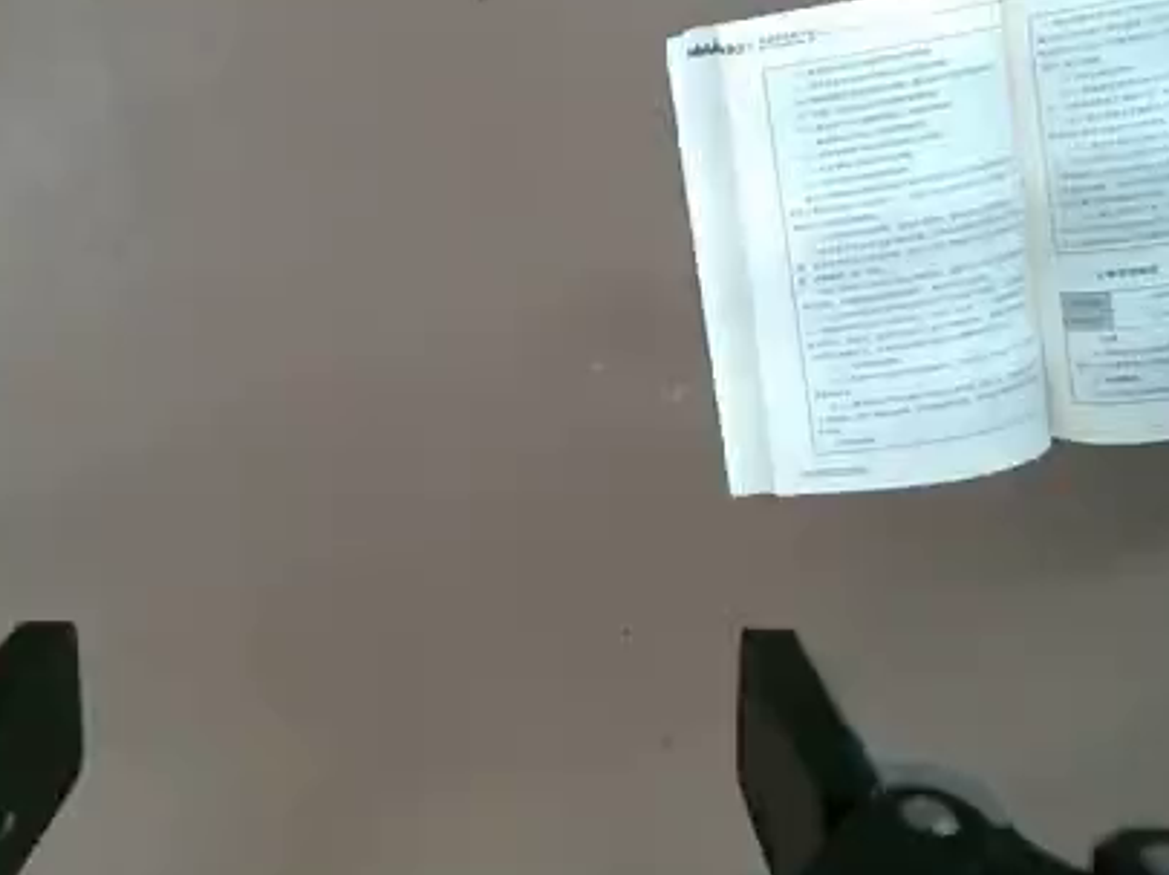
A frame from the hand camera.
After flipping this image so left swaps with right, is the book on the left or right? left
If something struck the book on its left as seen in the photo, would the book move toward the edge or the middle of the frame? the edge
